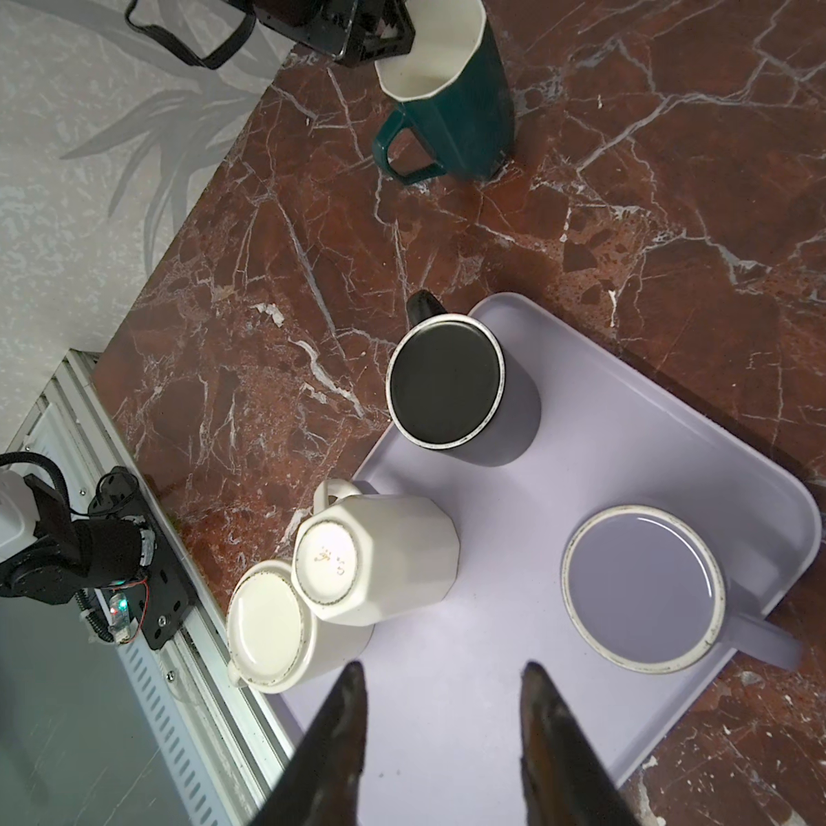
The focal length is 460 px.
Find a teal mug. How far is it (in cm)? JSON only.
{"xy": [464, 104], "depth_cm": 32.9}
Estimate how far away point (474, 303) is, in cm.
39.6
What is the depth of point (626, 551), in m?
0.234
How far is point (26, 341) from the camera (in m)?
0.608
